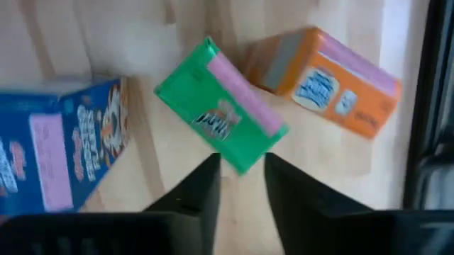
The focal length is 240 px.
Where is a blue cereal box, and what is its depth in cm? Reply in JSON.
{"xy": [64, 128], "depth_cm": 12.3}
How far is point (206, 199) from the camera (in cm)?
6.8
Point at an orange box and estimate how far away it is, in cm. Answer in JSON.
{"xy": [301, 66], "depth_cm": 13.0}
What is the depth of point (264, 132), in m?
0.136
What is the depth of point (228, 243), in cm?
30.3
